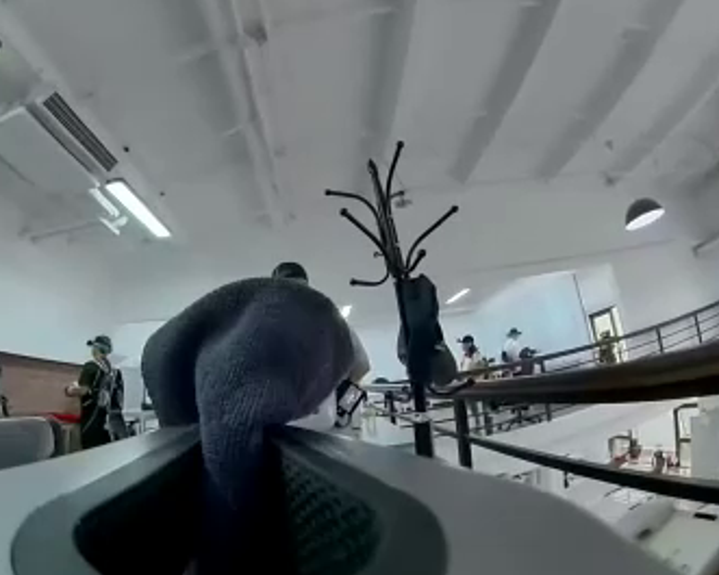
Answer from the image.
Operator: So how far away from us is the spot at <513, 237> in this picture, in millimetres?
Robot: Roughly 6301 mm.
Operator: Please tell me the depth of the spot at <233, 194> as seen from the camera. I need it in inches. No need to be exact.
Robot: Roughly 187 in.
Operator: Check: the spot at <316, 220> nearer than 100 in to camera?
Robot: No.
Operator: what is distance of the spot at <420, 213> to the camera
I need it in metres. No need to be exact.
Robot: Roughly 6.01 m.
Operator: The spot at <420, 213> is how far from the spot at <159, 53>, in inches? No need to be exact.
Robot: Roughly 188 in.
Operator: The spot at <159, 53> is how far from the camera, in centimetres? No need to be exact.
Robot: Roughly 233 cm.
